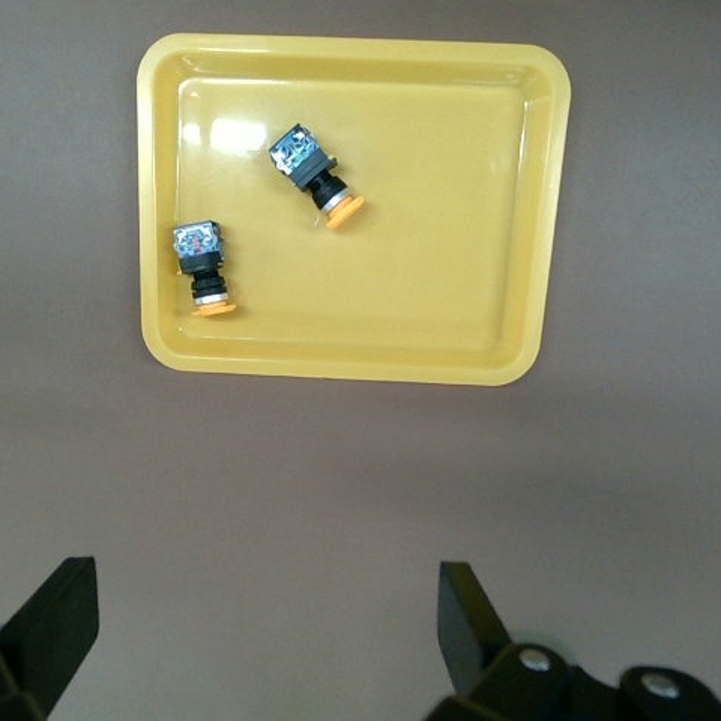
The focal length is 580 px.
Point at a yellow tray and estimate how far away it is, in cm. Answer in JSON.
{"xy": [425, 289], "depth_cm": 50.4}
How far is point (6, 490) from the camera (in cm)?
55.7
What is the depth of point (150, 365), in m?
0.526
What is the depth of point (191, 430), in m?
0.537
